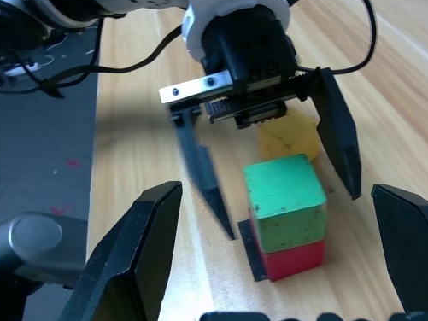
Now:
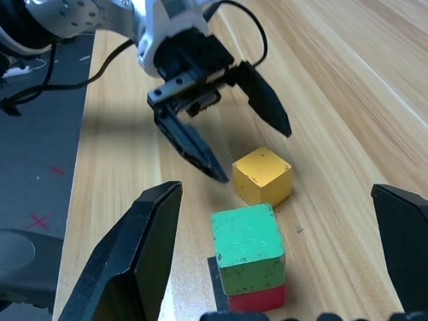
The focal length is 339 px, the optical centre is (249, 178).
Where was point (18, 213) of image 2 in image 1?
[42, 207]
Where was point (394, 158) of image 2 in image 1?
out of view
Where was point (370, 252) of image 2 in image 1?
hidden
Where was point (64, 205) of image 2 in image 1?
[85, 197]
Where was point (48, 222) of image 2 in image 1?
[71, 214]
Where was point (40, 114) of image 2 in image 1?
[56, 110]
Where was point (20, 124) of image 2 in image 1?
[38, 121]
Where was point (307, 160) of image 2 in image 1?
hidden
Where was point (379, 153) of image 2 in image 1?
[411, 109]
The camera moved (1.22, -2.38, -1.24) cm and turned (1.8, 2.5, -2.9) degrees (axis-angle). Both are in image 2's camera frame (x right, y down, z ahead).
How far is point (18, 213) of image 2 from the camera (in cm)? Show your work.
Same point in image 1: (42, 207)
Lens distortion: small
With the camera's turn undone = (42, 207) rotated by (-1.8, -2.5, 2.9) degrees = (19, 208)
Disparity in y = 208 − 213 = -5 px, too small to triangulate
Depth by eye ≈ 130.3 cm
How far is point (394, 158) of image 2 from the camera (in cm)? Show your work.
Same point in image 1: out of view, so can't triangulate
Depth by eye ≈ 34.5 cm
